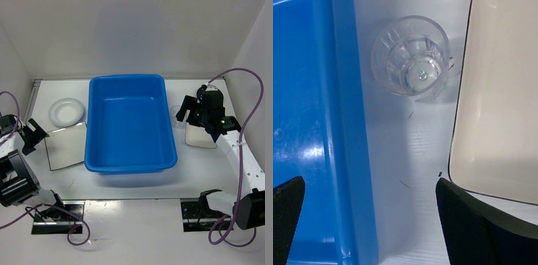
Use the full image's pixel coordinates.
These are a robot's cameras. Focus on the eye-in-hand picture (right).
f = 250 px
The real-world width of the cup located at (411, 53) is close to 8.9 cm.
